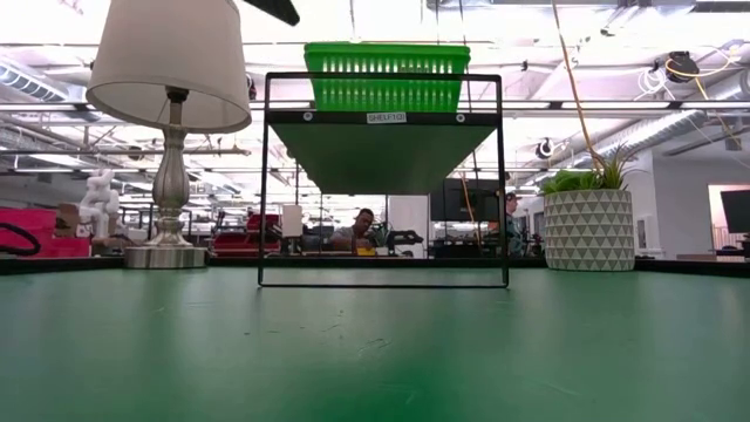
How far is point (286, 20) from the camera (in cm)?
37.1
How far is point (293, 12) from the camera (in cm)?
37.0
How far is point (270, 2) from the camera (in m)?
0.36
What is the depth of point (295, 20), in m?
0.37
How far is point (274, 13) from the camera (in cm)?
36.9
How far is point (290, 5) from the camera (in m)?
0.37
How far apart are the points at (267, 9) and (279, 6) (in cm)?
1.3
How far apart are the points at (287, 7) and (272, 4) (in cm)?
1.4
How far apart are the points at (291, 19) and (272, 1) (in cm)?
2.2
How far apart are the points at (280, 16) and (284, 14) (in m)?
0.004
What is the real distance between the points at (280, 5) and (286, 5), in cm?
0.6
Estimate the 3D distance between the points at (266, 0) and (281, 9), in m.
0.01
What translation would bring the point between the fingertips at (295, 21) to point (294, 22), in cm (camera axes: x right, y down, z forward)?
0.0, 0.4, -0.6
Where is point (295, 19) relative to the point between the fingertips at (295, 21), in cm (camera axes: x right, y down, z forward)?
0.2, 0.1, -0.8
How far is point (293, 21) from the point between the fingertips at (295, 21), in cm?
0.8
